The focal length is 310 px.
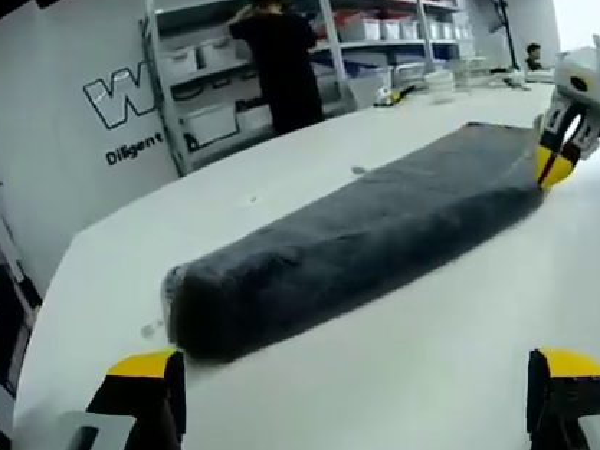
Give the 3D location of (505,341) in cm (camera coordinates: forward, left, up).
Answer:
(14.9, -12.5, -7.5)

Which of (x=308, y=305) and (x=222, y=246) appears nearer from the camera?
(x=308, y=305)

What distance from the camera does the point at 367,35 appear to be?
2615mm

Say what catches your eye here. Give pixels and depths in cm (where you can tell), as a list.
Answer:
- towel (356, 230)
- person (279, 58): 189.6 cm
- shelving (363, 29): 259.1 cm

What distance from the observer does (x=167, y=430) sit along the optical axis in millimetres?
70

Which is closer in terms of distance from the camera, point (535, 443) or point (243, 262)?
point (535, 443)

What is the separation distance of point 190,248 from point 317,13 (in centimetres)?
332.6

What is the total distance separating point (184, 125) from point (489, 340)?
2488mm

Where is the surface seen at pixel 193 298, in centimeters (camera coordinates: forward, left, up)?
(20.8, 7.9, -5.2)

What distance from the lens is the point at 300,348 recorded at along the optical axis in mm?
207

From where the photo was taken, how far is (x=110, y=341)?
10.74 inches

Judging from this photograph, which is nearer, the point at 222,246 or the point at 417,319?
the point at 417,319

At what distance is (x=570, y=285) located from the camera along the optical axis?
0.158 metres

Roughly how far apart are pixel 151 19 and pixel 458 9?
4.177 meters

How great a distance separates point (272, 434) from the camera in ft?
0.487

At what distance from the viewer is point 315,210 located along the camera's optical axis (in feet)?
1.326

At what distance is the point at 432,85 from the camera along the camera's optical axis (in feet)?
3.453

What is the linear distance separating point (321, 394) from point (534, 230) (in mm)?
241
